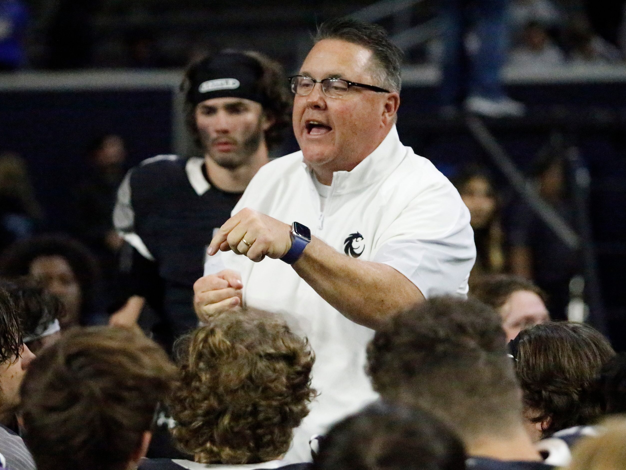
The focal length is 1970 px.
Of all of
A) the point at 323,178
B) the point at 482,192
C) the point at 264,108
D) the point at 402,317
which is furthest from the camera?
the point at 482,192

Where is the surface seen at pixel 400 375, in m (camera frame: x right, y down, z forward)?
(0.18, 0.29, 4.02)

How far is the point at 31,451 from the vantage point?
409cm

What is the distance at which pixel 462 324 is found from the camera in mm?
4074

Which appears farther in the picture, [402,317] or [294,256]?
[294,256]

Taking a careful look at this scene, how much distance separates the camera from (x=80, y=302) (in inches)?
426

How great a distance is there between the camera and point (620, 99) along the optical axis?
57.6 ft

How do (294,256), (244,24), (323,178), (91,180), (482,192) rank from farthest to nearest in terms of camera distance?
(244,24)
(91,180)
(482,192)
(323,178)
(294,256)

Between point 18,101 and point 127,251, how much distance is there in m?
10.9

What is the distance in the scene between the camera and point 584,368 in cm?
531

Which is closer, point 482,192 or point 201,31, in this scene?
point 482,192

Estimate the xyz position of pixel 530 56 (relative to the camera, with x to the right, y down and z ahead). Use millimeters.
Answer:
(2145, -1761, 19469)

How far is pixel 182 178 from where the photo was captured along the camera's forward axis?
8367mm

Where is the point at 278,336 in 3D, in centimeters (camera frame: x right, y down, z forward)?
(-8, 25, 479)

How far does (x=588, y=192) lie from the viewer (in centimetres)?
1506

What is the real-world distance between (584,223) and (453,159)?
4569 millimetres

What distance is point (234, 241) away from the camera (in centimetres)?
510

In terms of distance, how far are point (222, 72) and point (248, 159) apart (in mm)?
428

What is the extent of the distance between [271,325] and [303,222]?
132cm

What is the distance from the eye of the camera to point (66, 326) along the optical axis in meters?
8.98

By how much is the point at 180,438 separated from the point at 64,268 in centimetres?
618

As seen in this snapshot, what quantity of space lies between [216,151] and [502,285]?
50.9 inches

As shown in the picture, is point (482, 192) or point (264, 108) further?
point (482, 192)
